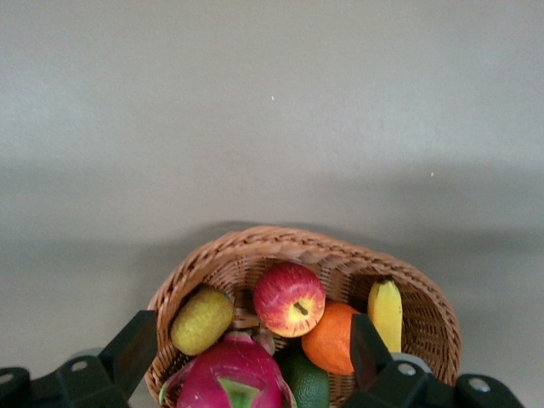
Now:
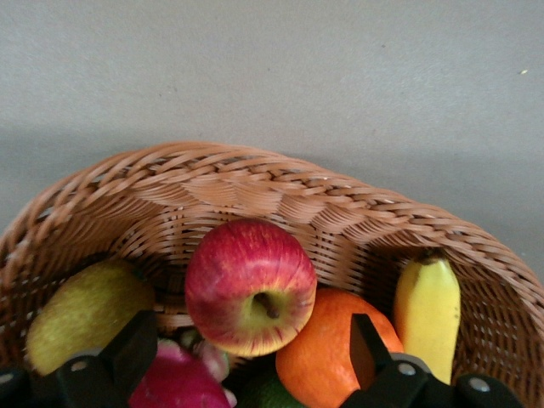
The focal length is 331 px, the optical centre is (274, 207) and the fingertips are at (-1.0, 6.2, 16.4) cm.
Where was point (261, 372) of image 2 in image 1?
[292, 352]
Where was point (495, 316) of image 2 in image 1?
[424, 313]
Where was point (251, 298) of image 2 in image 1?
[293, 304]
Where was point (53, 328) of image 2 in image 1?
[191, 324]
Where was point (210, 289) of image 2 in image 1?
[274, 300]
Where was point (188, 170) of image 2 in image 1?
[263, 240]
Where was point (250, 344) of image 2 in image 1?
[293, 329]
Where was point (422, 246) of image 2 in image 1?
[380, 274]
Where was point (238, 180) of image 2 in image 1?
[285, 244]
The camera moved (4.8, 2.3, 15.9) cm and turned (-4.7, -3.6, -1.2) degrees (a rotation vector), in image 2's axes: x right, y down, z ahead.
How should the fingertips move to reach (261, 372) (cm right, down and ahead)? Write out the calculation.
Match in image 1: (292, 352)
Lens distortion: small
Corrected for the turn = (292, 352) rotated by (4.7, 3.6, 1.2) degrees = (309, 322)
Shift in y = 322 - 372 = -50 px
Pixels from centre = 322 - 207 = 115 px
Depth = (focal length * move down - pixels from centre * move ahead) / shift = (331 * 2.3 - 115 * 15.9) / (-50) = (761.3 - 1828.5) / (-50) = -1067.2 / (-50) = 21.3 cm
Right of the camera = (x - centre x) * depth / focal length = (261 - 274) * 21.3 / 331 = -0.8 cm
Down from the camera = (y - centre y) * depth / focal length = (372 - 207) * 21.3 / 331 = 10.6 cm
From the fingertips = (right, down, depth) - fingertips = (-0.8, 10.6, 21.3) - (-1.0, 6.2, 16.4) = (0.2, 4.4, 4.9) cm
Would closing now pinch that exact spot? no
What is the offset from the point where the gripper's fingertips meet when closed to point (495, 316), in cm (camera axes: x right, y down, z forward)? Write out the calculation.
Match in image 1: (424, 313)
Lens distortion: small
Corrected for the turn = (424, 313) rotated by (4.7, 3.6, 1.2) degrees = (444, 290)
Shift in x = 444 - 495 = -51 px
Pixels from centre = 444 - 274 = 170 px
Depth = (focal length * move right - pixels from centre * move ahead) / shift = (331 * 4.8 - 170 * 15.9) / (-51) = (1588.8 - 2703) / (-51) = -1114.2 / (-51) = 21.8 cm
Right of the camera ≈ 14.8 cm
Down from the camera ≈ 7.3 cm
From the fingertips = (right, down, depth) - fingertips = (14.8, 7.3, 21.8) - (-1.0, 6.2, 16.4) = (15.8, 1.1, 5.4) cm
Would closing now pinch that exact spot? no
